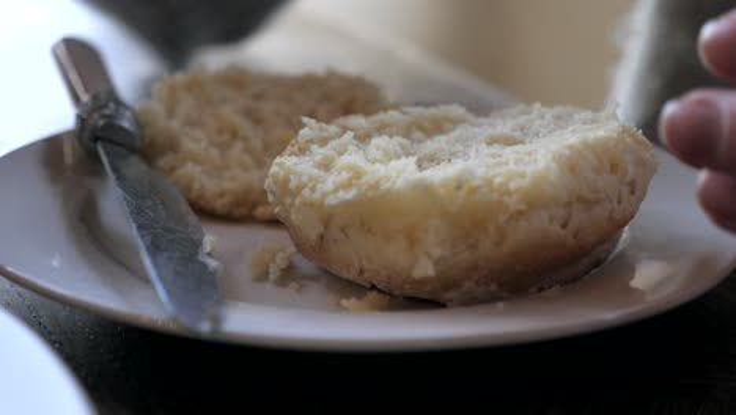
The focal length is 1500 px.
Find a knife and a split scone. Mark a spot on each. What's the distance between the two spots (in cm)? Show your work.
Knife: pixel (142, 192), depth ≈ 33.1 cm
Split scone: pixel (461, 197), depth ≈ 28.2 cm
Gap in the image plane ≈ 6.7 cm
Depth gap = 33.1 - 28.2 = 4.9 cm
Straight-line distance = sqrt(gap in the image plane^2 + depth gap^2) = sqrt(6.7^2 + 4.9^2) = 8.3 cm
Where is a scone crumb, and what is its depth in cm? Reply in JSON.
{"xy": [367, 302], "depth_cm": 29.2}
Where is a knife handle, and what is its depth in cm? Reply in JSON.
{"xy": [95, 98], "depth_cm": 38.2}
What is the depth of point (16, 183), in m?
0.338
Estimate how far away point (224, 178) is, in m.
0.360
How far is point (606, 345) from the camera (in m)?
0.285
